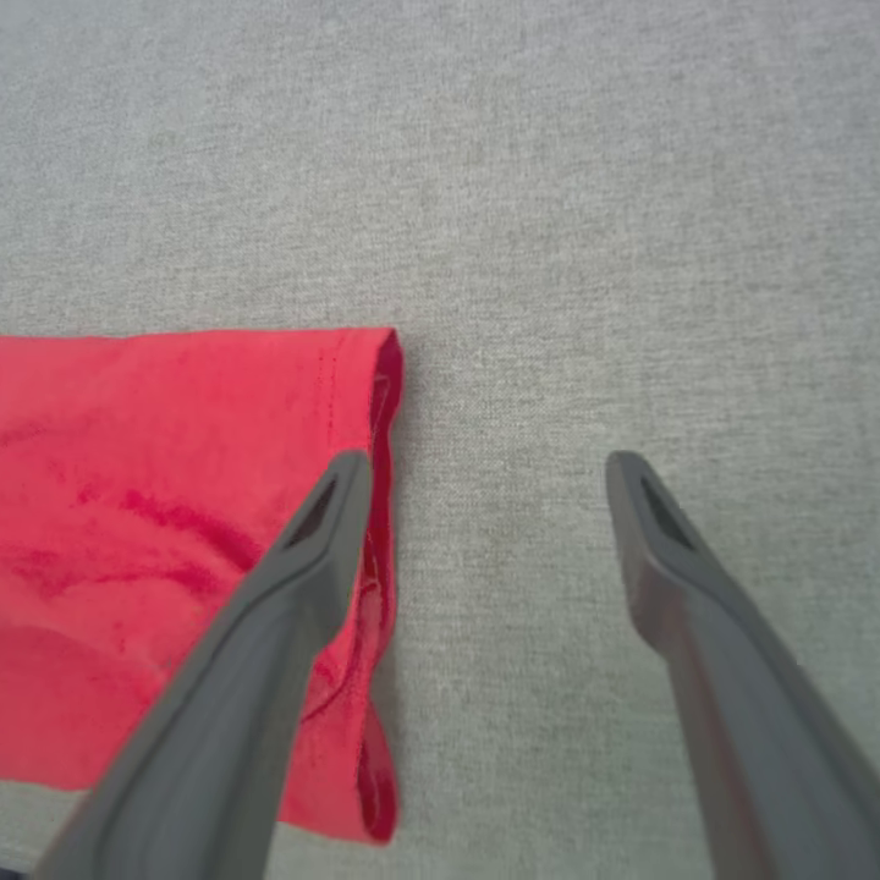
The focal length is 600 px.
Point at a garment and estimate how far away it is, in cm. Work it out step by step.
Pixel: (9, 489)
Opposite edges: (53, 339), (53, 787)
Size in the image = 787 - 339 = 448 px
Real size ~ 13.7 cm
Distance = focal length * real size / size in the image = 600 * 13.7 / 448 = 18.3 cm
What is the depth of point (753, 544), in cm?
14.0
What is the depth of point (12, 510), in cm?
18.3
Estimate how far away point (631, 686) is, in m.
0.142
